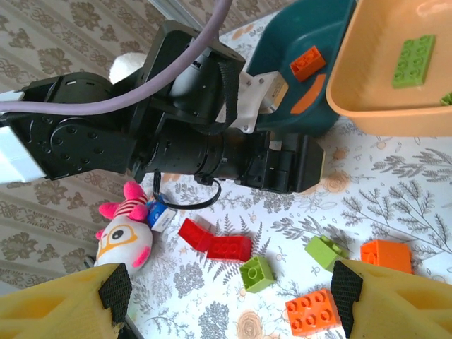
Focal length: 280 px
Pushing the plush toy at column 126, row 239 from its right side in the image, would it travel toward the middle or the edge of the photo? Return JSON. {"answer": "the edge"}
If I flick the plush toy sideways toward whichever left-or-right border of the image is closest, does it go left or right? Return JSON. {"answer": "left"}
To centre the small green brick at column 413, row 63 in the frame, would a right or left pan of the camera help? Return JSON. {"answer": "right"}
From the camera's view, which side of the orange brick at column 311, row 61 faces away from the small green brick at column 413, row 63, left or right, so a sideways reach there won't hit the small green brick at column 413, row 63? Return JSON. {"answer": "left"}
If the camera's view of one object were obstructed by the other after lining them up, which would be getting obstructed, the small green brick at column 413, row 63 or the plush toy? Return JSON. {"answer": "the plush toy"}
